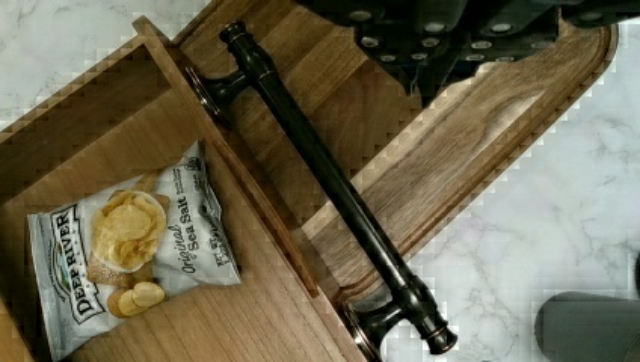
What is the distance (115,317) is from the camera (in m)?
0.395

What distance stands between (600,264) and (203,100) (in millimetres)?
376

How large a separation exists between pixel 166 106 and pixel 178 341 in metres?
0.216

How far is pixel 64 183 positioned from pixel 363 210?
285 millimetres

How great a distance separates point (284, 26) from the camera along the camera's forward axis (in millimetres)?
455

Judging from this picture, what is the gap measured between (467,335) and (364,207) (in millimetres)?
167

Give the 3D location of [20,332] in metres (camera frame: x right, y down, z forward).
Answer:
(-0.244, 0.125, 0.369)

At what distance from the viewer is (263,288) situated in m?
0.414

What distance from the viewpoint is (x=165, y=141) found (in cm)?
43.7

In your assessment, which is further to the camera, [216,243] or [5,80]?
[5,80]

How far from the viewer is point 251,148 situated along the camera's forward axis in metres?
0.444

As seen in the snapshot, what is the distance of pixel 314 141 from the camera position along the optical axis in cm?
37.4

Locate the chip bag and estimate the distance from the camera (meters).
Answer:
[136, 249], 0.382 meters

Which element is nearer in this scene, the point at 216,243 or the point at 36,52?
the point at 216,243

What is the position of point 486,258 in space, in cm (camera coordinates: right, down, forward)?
(14.8, 7.7, 43.2)

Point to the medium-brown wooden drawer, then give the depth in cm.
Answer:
(215, 325), 41.4 cm

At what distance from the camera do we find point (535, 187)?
43.4 cm

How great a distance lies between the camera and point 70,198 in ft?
1.432
